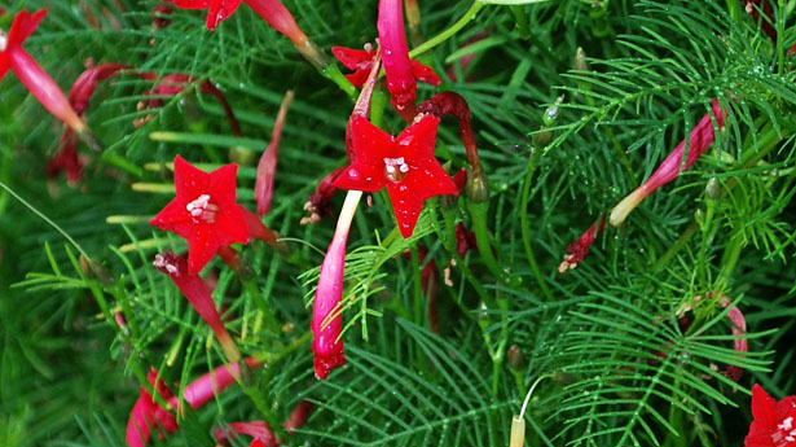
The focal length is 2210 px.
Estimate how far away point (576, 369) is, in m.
0.377
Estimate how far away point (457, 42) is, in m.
0.417
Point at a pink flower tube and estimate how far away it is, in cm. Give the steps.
Pixel: (331, 296)
Opposite edges: (319, 377), (351, 188)
Size in pixels = √((351 − 319)² + (377 − 188)²) = 192 px
Physical size ≈ 3.0 cm
Distance from the camera = focal length × physical size / size in pixels = 2210 × 3.0 / 192 = 34.5 cm
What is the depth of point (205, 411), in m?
0.430
